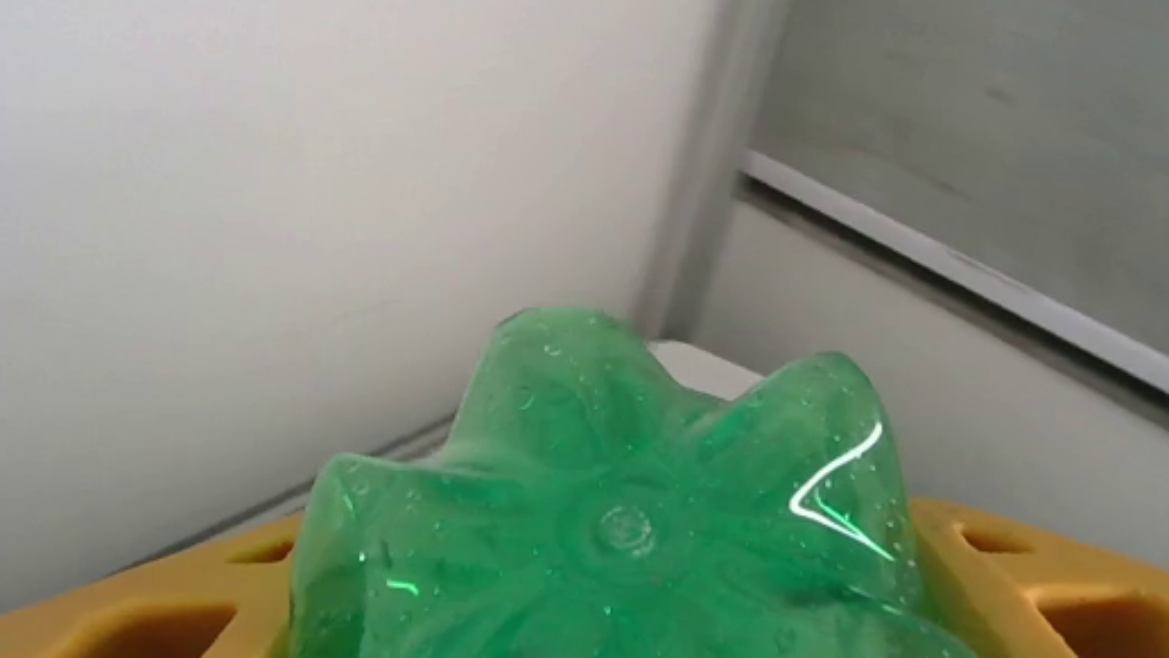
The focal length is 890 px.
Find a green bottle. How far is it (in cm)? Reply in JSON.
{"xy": [634, 566], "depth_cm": 6.5}
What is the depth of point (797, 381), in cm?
8.1
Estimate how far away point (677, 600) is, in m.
0.062
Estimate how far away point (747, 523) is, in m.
0.069
